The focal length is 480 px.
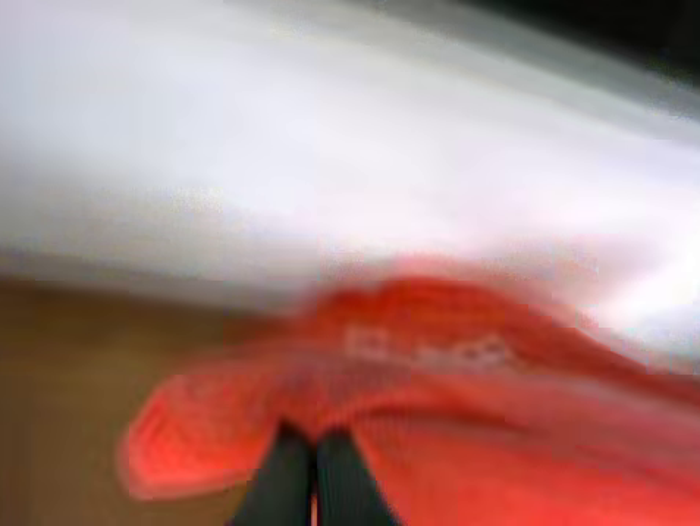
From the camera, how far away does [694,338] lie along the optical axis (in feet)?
2.595

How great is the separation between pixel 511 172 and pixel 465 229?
3.38 inches

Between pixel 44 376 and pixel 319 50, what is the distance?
1.395 feet

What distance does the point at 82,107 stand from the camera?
372mm

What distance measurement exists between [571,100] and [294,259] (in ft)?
1.038

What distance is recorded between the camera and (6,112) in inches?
14.50

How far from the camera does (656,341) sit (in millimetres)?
792

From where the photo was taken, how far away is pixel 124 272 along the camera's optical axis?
0.539 m

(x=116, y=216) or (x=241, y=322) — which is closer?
(x=116, y=216)

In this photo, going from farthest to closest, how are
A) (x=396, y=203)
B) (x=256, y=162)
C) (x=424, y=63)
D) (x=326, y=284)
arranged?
(x=326, y=284)
(x=396, y=203)
(x=256, y=162)
(x=424, y=63)

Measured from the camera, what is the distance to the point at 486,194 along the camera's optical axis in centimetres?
49.9

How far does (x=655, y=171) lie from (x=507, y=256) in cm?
17.0

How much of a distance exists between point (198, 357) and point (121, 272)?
0.135 metres

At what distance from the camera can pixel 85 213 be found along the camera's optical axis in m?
0.462

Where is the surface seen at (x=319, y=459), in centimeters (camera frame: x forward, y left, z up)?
(7.4, 0.5, -3.1)

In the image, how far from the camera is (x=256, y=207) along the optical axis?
18.91 inches

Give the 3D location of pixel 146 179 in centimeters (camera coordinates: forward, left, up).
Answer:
(43.6, 19.2, 7.8)

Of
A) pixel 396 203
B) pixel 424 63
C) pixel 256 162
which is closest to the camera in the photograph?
pixel 424 63

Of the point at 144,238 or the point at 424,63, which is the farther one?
the point at 144,238

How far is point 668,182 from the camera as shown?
51.0 centimetres

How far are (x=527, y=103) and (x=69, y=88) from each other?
0.376 m

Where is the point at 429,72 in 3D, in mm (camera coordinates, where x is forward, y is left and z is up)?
(385, -62, 152)

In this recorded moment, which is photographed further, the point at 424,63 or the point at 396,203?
the point at 396,203
